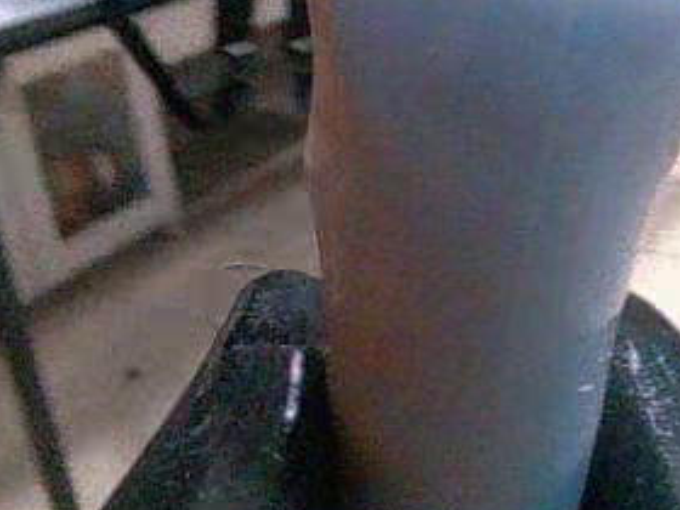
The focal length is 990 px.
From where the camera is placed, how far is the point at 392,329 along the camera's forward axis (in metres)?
0.06

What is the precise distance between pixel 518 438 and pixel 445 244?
1.4 cm

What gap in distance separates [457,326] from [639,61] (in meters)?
0.02

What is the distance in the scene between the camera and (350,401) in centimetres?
6.6

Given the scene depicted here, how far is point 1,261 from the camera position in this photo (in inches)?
33.81

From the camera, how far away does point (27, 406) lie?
0.90 meters

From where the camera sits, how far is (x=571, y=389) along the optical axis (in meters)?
0.06

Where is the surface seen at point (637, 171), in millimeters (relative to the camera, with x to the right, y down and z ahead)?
(18, -5, 60)

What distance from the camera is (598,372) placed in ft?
0.21

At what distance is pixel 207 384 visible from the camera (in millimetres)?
73

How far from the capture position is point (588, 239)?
0.06 metres

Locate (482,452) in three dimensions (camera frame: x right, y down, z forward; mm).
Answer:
(9, 13, 63)

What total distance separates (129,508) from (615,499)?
1.27 inches

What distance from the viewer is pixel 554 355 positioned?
2.37 inches

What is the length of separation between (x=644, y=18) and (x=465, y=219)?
0.02 meters

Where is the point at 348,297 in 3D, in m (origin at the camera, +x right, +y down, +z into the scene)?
(0.001, 0.003, 0.063)
